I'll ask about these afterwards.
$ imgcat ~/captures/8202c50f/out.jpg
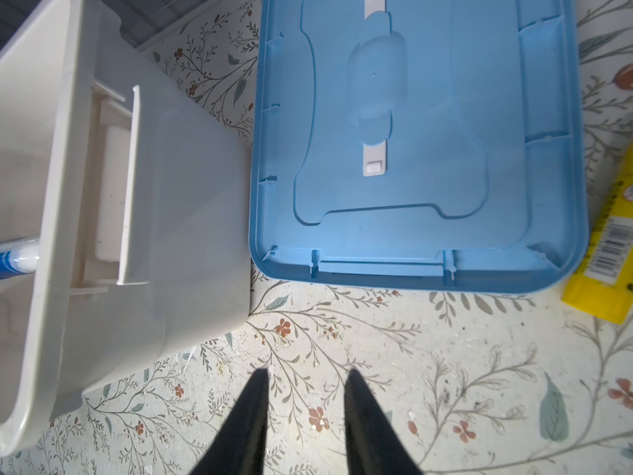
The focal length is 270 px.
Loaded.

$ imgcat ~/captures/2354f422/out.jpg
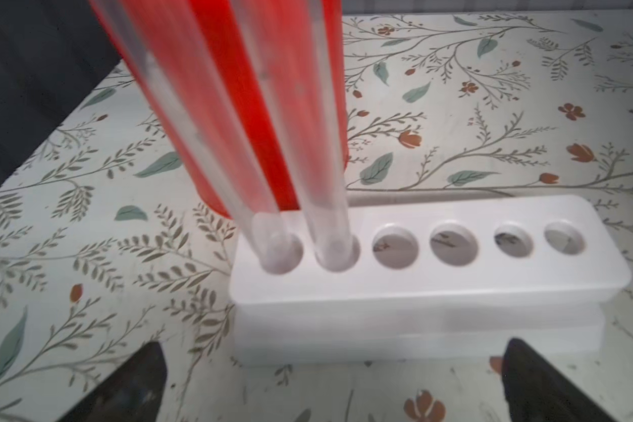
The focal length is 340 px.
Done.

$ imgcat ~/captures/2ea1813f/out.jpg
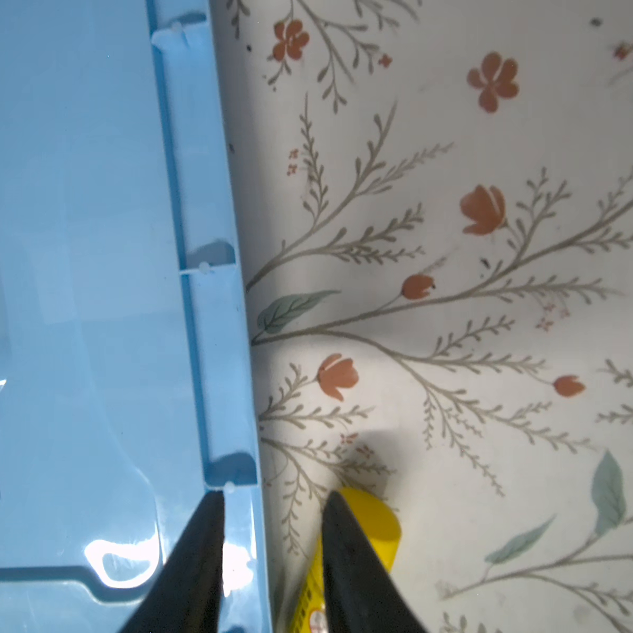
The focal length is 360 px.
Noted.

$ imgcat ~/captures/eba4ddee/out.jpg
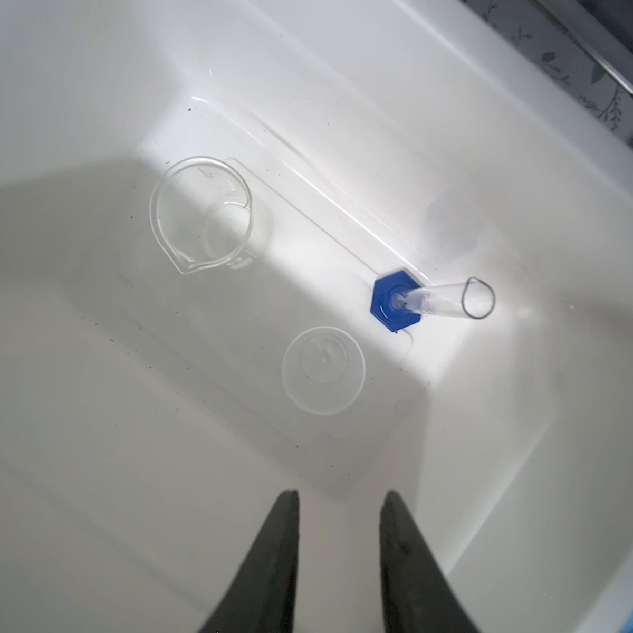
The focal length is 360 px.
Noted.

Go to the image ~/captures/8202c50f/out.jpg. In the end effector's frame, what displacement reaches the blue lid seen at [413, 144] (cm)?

right by 8.8 cm; up by 5.1 cm; forward by 15.5 cm

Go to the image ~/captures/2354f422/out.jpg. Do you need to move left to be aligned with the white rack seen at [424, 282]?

no

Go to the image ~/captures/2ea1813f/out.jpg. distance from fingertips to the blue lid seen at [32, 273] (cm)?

11.8 cm

